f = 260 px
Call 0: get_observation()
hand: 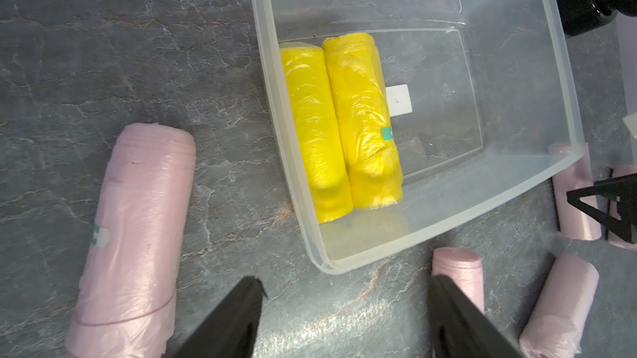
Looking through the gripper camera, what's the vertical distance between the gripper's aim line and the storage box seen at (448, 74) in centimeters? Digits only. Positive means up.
1.1

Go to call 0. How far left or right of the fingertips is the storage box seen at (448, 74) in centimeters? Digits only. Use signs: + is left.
-13.7

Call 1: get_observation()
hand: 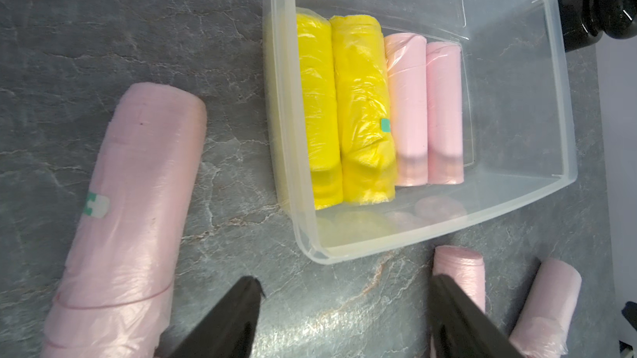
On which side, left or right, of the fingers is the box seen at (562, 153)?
right

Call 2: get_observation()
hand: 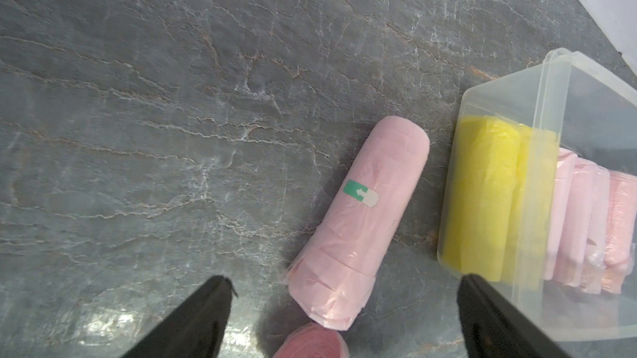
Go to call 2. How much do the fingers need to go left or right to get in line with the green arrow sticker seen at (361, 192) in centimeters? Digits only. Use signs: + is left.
-1.5

